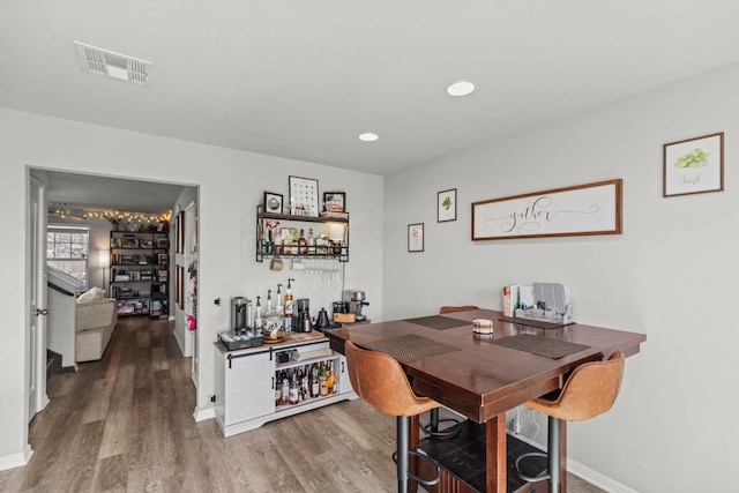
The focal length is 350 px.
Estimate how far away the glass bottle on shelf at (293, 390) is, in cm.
303.9
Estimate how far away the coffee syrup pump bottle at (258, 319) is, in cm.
309.8
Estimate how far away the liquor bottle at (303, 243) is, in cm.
339.5
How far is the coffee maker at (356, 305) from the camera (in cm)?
361.7
